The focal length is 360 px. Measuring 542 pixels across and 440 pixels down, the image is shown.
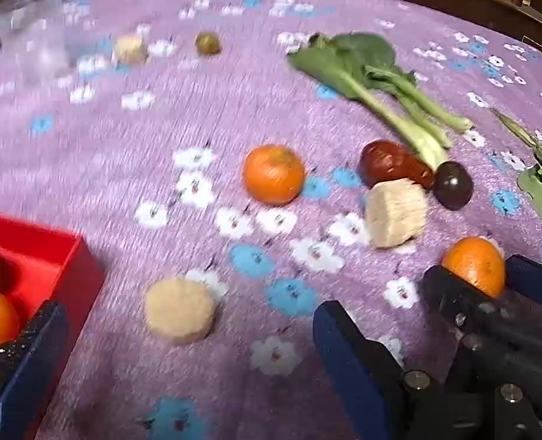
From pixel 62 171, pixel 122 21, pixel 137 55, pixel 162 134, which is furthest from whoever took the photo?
pixel 122 21

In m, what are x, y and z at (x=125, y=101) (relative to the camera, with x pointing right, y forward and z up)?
(-0.112, 0.259, 0.095)

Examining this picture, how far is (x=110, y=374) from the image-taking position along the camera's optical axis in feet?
0.43

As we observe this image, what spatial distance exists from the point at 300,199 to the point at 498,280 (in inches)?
4.61

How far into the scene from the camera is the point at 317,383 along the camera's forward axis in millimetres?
140

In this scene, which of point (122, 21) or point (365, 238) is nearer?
point (365, 238)

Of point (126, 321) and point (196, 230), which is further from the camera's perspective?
point (196, 230)

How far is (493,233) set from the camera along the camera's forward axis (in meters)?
0.20

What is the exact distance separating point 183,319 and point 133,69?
0.828 feet

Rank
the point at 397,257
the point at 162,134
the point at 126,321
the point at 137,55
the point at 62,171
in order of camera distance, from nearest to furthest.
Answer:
1. the point at 126,321
2. the point at 397,257
3. the point at 62,171
4. the point at 162,134
5. the point at 137,55

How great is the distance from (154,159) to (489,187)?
0.767ft

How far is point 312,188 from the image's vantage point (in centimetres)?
21.1

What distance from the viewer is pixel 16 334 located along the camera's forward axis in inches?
4.86

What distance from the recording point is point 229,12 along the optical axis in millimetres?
403

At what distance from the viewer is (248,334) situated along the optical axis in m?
0.15

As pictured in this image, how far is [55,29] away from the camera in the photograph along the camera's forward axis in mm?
258

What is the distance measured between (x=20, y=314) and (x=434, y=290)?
193 mm

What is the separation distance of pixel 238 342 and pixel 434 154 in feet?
0.57

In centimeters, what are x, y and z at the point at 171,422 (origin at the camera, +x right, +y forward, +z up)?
(-3.5, 12.3, -8.1)

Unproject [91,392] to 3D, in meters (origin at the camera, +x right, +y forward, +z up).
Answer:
(-0.071, 0.125, -0.074)

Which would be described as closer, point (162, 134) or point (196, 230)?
point (196, 230)

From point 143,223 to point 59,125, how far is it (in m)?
0.13

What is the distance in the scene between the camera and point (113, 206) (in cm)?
19.0
